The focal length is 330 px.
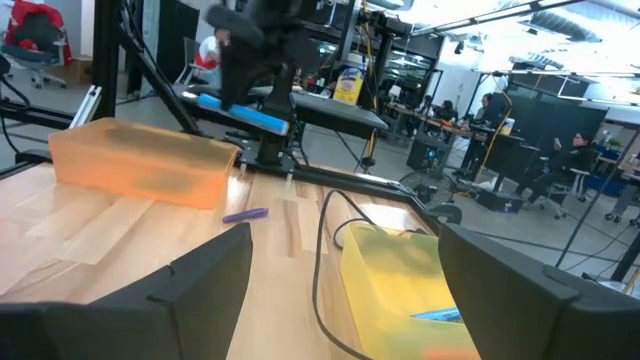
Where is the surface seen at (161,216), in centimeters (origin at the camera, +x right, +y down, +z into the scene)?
(-22.2, 4.9, 46.2)

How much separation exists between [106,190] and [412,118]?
5.193m

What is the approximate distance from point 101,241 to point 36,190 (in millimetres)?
160

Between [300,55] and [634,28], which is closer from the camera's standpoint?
[300,55]

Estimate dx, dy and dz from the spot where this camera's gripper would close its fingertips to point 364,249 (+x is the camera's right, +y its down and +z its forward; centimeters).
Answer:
(5.8, 7.8, 35.2)

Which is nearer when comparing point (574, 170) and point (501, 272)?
point (501, 272)

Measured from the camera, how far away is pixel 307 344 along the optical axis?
317 mm

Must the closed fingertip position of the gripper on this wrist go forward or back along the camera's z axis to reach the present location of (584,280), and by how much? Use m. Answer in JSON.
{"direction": "back", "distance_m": 0.042}

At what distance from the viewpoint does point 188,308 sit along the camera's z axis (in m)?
0.062

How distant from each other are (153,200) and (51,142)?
160 millimetres

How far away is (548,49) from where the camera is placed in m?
4.650

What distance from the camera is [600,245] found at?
3905 millimetres

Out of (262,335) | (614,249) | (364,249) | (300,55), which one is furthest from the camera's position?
(614,249)

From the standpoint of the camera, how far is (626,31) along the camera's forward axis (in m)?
4.184

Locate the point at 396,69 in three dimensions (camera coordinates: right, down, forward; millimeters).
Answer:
(1287, -1810, 5187)

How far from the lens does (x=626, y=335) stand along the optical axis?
0.050 meters

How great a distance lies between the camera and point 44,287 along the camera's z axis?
29.7 centimetres

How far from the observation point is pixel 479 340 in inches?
3.34

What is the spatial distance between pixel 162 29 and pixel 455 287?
5886 millimetres

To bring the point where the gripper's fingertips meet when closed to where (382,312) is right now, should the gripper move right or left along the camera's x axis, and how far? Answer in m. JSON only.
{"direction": "right", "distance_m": 0.051}

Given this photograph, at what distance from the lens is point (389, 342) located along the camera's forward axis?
30.3 centimetres

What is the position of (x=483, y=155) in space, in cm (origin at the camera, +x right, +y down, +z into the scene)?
(240.6, -38.2, 463.4)

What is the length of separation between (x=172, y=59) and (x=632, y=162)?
22.687ft

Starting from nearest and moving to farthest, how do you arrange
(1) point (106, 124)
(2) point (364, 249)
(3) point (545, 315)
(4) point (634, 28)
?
(3) point (545, 315) < (2) point (364, 249) < (1) point (106, 124) < (4) point (634, 28)

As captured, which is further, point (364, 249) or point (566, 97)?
point (566, 97)

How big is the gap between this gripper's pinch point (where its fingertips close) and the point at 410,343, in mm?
248

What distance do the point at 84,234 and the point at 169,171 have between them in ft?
0.476
